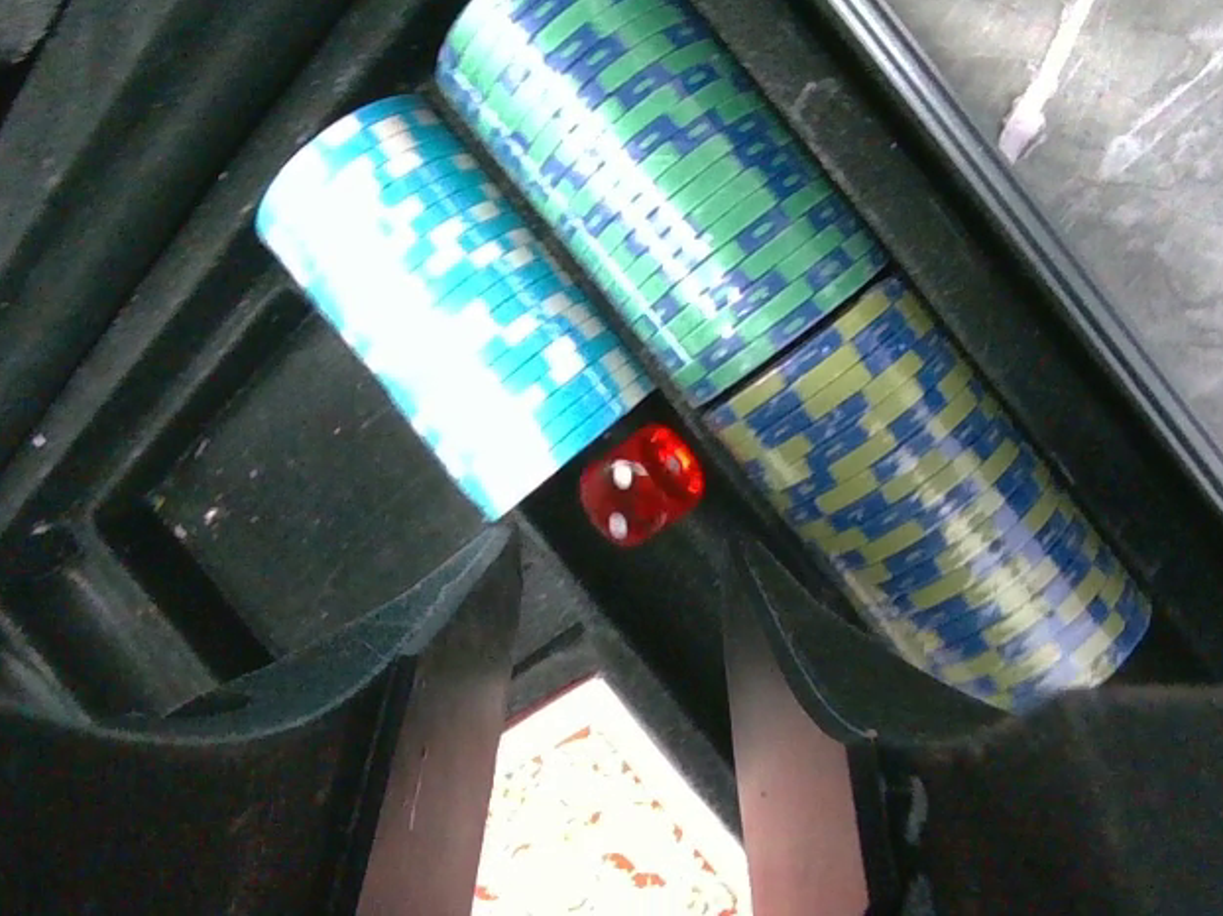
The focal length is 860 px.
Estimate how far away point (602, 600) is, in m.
0.17
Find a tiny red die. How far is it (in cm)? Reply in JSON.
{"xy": [641, 484], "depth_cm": 16.2}
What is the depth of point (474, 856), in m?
0.11
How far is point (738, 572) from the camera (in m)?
0.12
